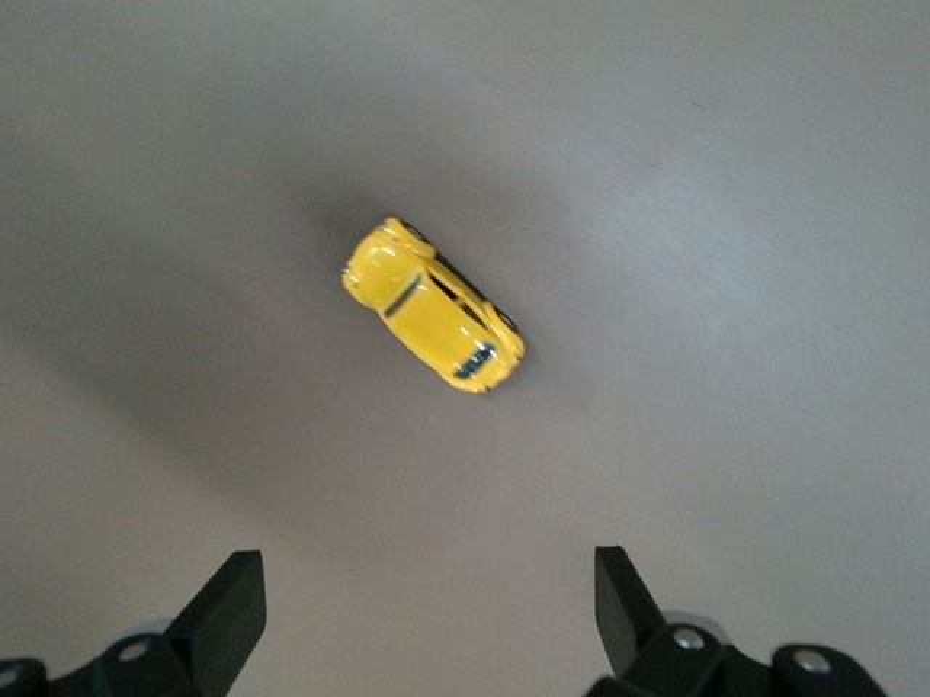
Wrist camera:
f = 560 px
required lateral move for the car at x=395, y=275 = left
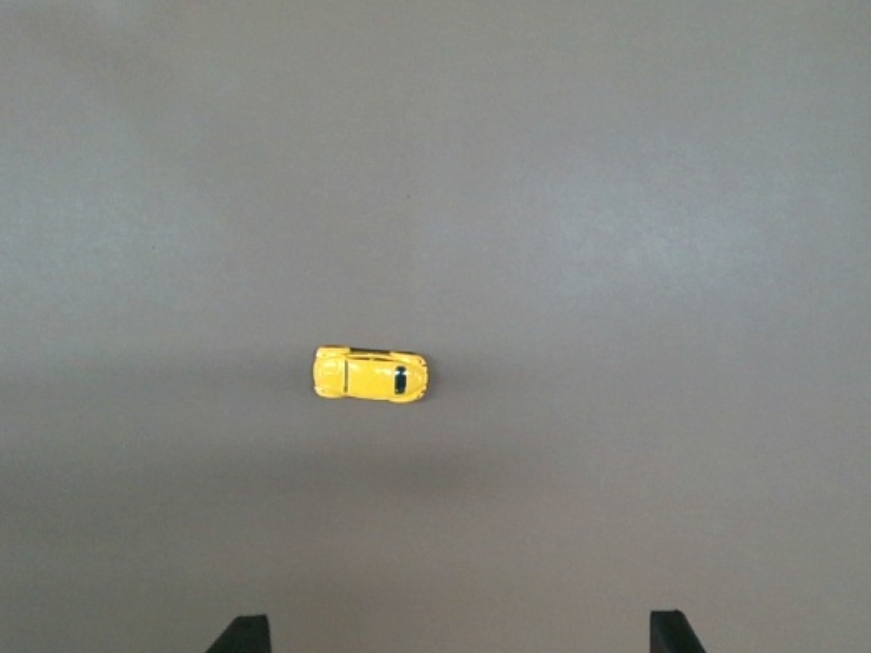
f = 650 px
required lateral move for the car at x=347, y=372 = left
